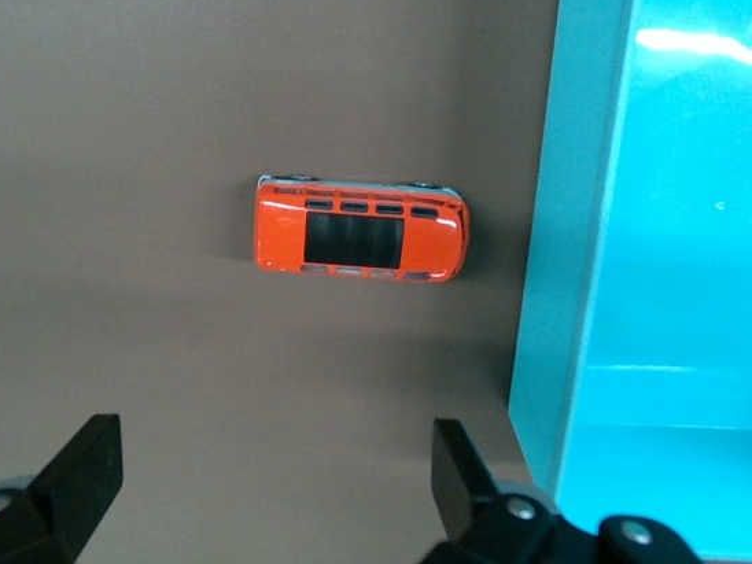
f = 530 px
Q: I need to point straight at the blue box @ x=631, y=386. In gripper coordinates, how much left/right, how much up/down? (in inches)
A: You'd move 8.8 in right and 2.4 in down.
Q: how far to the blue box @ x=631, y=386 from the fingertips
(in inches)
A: Looks like 11.5 in.
